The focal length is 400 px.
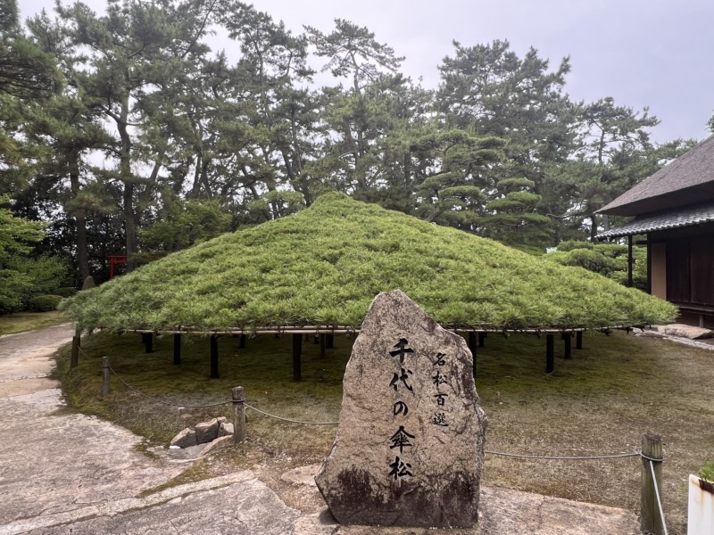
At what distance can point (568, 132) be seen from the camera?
101ft

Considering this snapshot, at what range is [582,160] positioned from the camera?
79.2 feet

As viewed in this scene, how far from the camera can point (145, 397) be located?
724 cm

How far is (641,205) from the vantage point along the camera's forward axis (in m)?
15.2

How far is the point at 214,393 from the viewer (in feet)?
24.3

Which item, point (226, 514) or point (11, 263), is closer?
point (226, 514)

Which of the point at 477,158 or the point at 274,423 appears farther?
the point at 477,158

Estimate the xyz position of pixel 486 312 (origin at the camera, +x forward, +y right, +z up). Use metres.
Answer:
(6.82, 2.21, -0.77)

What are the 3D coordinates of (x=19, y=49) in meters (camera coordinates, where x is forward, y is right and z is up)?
(12.55, -10.60, 6.85)

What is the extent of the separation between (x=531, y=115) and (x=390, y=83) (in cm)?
1182

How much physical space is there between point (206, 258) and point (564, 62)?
34.6 meters

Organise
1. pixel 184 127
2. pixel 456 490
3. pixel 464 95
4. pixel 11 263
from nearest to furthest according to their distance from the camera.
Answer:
pixel 456 490, pixel 11 263, pixel 184 127, pixel 464 95

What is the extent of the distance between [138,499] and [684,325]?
597 inches

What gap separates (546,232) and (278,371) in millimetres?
20804

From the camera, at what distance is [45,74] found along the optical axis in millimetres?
13750

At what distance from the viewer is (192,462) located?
500 centimetres

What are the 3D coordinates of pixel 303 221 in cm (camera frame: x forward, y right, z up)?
(1170, -155, 134)

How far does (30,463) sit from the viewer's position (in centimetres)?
510

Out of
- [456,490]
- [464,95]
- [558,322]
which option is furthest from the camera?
[464,95]

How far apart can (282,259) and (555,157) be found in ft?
92.0

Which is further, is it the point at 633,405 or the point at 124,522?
the point at 633,405

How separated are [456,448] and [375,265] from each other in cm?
528

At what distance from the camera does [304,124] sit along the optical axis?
29484mm
